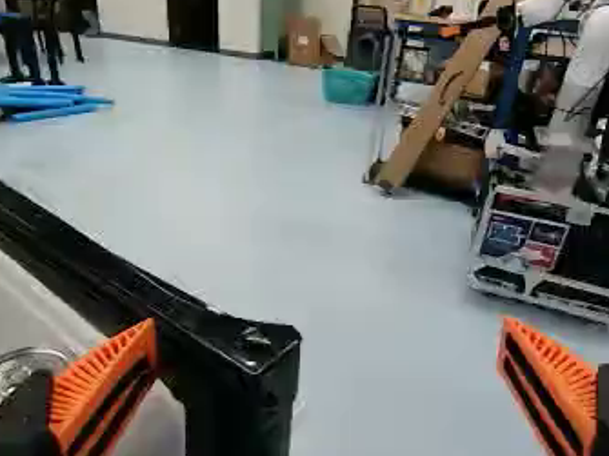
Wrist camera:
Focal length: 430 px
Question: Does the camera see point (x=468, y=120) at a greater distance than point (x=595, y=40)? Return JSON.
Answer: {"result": true}

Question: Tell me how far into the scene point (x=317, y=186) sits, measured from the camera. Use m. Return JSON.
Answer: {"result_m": 2.48}

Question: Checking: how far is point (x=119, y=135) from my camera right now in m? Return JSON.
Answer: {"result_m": 3.00}

